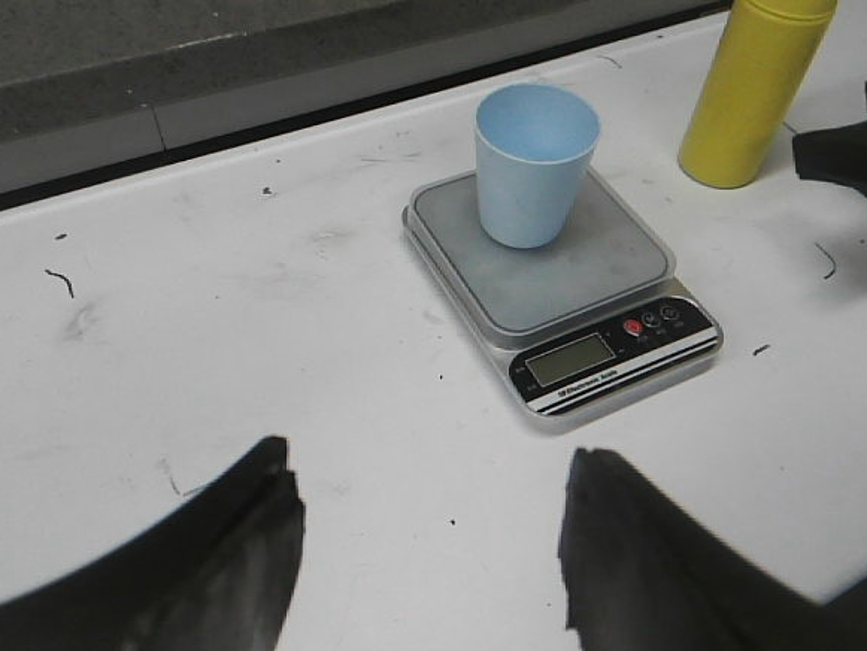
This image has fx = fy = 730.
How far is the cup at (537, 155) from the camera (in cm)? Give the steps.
Physical size ≈ 9.9 cm
Edge pixels: (537, 84), (537, 245)
Apparent size = 245 - 84 = 161 px
Distance = focal length · physical size / apparent size = 730 · 9.9 / 161 = 44.9 cm
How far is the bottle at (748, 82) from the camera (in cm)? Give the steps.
Physical size ≈ 5.9 cm
Edge pixels: (712, 65), (789, 101)
Apparent size = √((789 - 712)² + (101 - 65)²) = 85 px
Distance = focal length · physical size / apparent size = 730 · 5.9 / 85 = 50.7 cm
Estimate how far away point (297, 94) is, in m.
0.60
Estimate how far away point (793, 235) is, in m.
0.56
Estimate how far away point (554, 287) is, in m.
0.47
